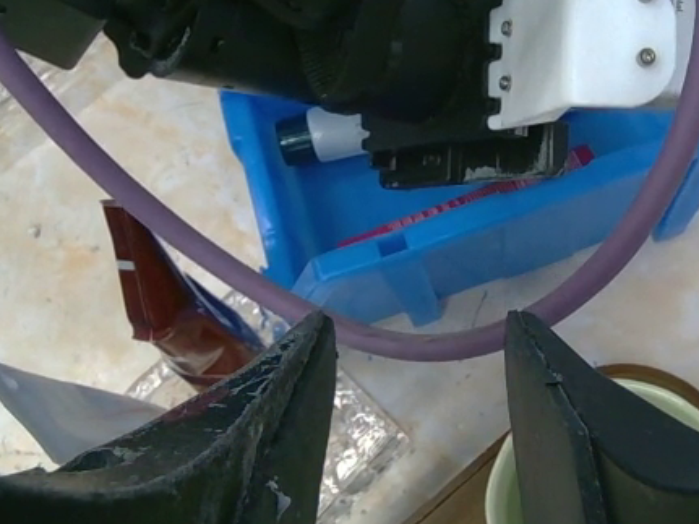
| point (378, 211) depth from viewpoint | 39.9 cm |
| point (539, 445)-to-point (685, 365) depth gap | 23.4 cm |
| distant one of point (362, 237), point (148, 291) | point (362, 237) |
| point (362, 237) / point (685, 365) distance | 18.2 cm |
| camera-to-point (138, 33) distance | 20.1 cm |
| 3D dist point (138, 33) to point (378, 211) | 21.4 cm |
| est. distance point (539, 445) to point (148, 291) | 15.1 cm |
